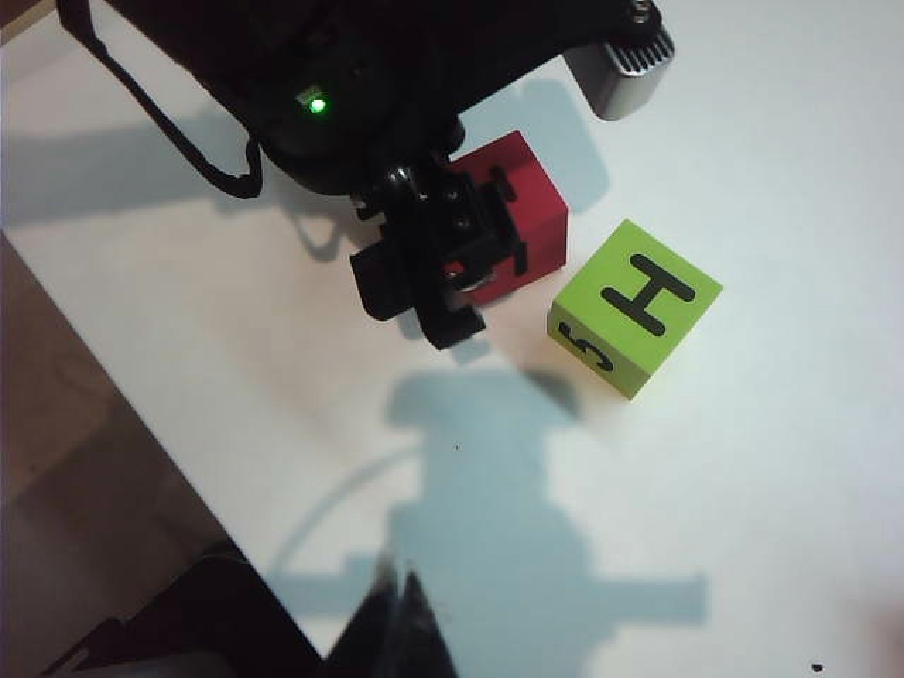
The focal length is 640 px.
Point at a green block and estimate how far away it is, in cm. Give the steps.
Position in the image: (636, 297)
Endpoints: (583, 361), (673, 252)
Span in the image = √((673 - 583)² + (361 - 252)²) = 141 px
Actual span ≈ 6.4 cm
Depth = focal length · actual span / span in the image = 640 · 6.4 / 141 = 29.0 cm
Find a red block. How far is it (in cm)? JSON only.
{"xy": [538, 211], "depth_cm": 28.4}
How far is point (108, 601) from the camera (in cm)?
102.1
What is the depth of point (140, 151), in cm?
36.8
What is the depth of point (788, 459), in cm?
29.5
